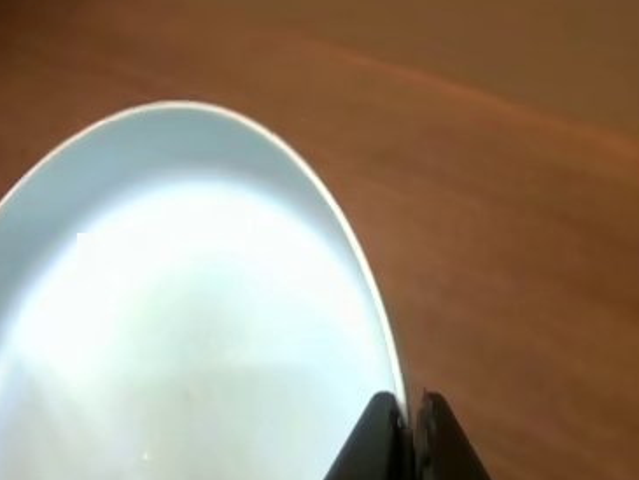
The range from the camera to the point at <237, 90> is 0.453 m.
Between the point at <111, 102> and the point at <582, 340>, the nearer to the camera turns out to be the point at <582, 340>.
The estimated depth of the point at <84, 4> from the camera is 0.581 m.
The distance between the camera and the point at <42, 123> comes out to 0.472 m.
